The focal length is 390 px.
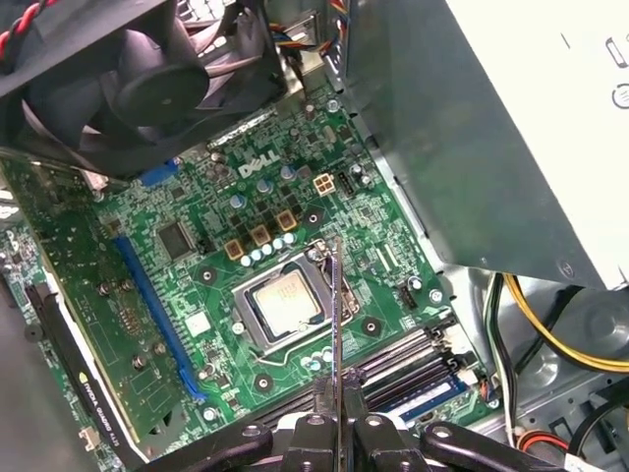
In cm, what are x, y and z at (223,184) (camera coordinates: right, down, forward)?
(-5.6, -3.6, 24.4)

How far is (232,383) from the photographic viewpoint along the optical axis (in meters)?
0.24

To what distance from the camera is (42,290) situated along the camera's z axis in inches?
9.58

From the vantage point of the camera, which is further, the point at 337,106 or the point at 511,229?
the point at 337,106

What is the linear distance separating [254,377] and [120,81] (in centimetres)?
18.0

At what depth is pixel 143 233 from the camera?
0.808 feet

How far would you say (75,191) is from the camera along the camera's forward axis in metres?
0.22

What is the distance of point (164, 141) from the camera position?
184 mm

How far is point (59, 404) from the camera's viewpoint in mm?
244

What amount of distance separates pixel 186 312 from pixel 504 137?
205 millimetres

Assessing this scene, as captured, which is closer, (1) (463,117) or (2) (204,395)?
(1) (463,117)

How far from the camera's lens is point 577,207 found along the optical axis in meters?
0.10

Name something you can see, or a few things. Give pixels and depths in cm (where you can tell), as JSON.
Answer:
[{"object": "ram", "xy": [334, 315]}, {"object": "square metal CPU", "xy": [286, 306], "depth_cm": 23.5}]

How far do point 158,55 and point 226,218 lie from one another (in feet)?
0.41

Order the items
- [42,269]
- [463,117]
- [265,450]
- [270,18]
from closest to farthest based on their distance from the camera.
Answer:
[265,450] → [463,117] → [270,18] → [42,269]

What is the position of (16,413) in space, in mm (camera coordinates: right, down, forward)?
(-168, 97, 218)

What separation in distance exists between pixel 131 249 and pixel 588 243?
9.28 inches

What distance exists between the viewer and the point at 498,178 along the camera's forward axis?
0.393 feet
